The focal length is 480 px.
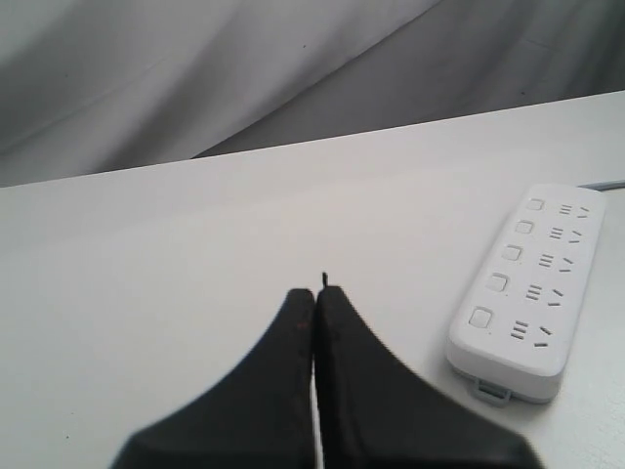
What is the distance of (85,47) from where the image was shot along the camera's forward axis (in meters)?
0.766

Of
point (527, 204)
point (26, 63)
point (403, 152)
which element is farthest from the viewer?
point (26, 63)

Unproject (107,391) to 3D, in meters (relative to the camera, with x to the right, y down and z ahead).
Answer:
(-0.143, 0.125, 0.342)

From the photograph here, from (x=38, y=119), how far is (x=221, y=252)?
52.7 centimetres

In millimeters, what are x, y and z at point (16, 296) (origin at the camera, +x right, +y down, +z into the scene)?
(-270, 76, 445)

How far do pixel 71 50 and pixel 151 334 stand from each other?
0.574 metres

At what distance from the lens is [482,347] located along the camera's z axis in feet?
0.961

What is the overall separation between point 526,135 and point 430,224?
24.8cm

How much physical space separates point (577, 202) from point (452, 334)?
201 millimetres

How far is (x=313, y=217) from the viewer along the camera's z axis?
50.8cm

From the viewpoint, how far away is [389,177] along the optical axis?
56.8cm

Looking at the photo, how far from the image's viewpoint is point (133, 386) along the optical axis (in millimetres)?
343

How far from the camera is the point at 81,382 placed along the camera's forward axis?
0.351 metres

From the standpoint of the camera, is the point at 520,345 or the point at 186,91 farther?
the point at 186,91

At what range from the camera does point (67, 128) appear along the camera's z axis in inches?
32.27

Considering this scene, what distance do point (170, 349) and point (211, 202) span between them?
22.2 centimetres

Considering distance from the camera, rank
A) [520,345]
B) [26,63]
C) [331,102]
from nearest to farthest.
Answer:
[520,345]
[26,63]
[331,102]

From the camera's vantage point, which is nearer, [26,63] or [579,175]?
[579,175]

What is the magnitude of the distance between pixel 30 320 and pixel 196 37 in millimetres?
540

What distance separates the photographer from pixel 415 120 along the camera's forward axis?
3.250 ft

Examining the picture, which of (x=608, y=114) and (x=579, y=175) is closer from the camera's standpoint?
(x=579, y=175)

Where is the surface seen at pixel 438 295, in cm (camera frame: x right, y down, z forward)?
(10.4, 6.7, 39.1)

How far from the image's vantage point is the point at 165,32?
78.0 cm
